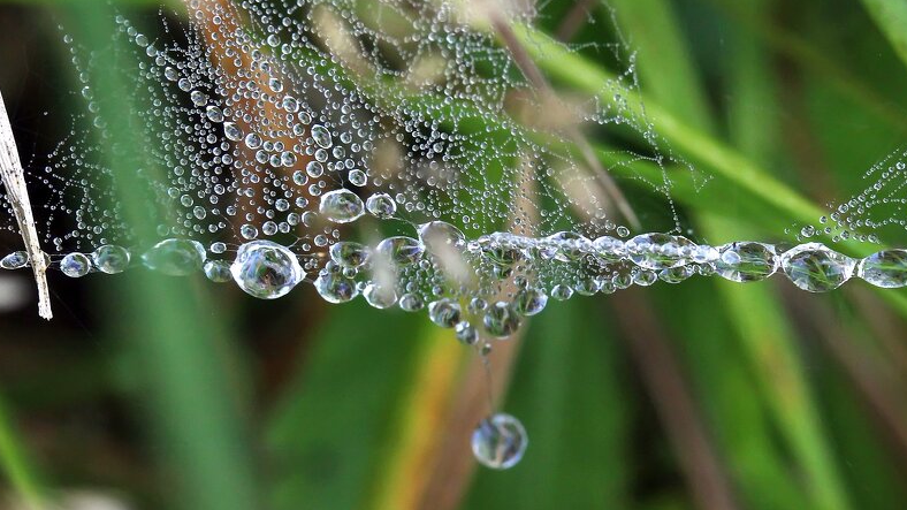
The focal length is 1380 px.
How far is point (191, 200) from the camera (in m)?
0.084
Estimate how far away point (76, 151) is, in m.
0.082
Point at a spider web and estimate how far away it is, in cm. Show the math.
Pixel: (348, 78)
Edge pixels: (83, 84), (630, 68)
Apparent size = √((630 − 83)² + (84 − 68)²) = 547 px
Real size ≈ 3.5 cm
Distance from the camera = focal length × real size / apparent size = 1380 × 3.5 / 547 = 8.8 cm
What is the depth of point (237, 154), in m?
0.085
